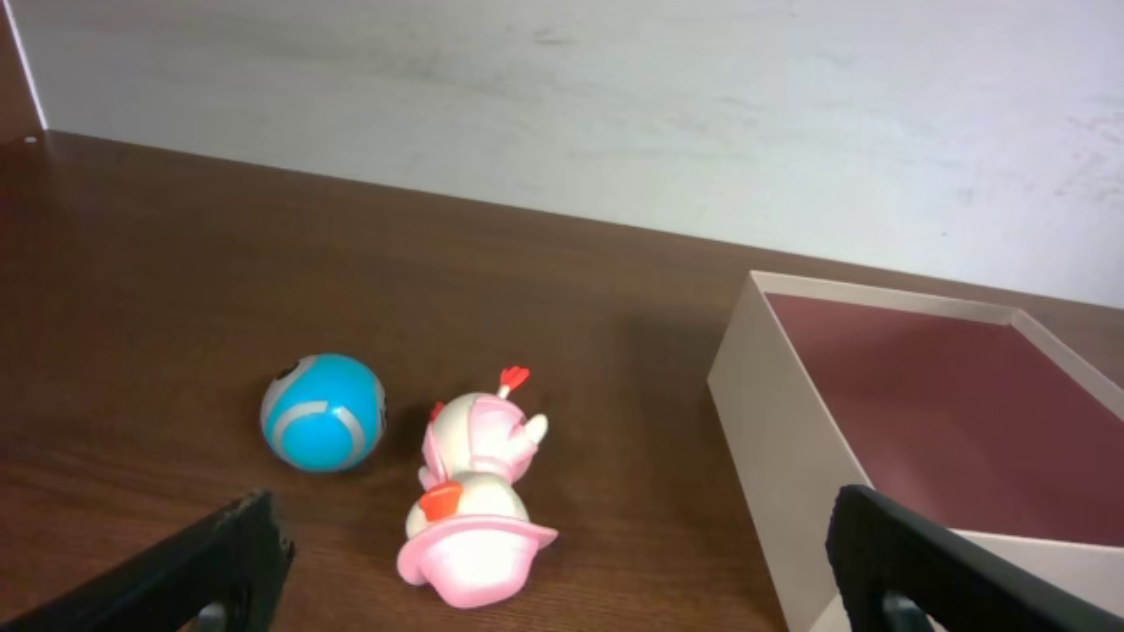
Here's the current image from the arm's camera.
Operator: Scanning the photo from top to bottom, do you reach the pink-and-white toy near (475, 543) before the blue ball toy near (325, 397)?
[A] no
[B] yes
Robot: A
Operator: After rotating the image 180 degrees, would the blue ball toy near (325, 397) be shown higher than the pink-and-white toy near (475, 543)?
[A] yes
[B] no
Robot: B
